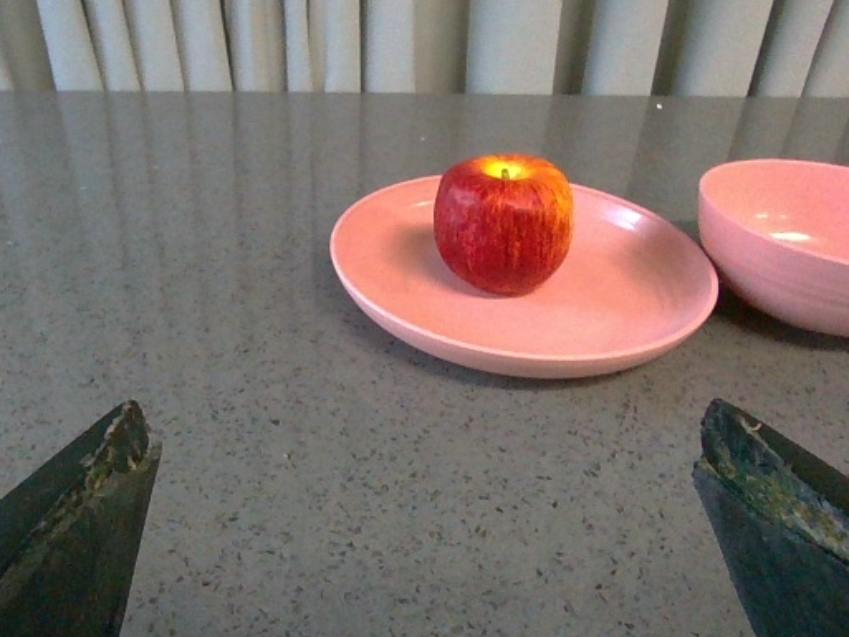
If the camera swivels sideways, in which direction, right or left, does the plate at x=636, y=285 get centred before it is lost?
right
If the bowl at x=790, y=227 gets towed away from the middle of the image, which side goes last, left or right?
left
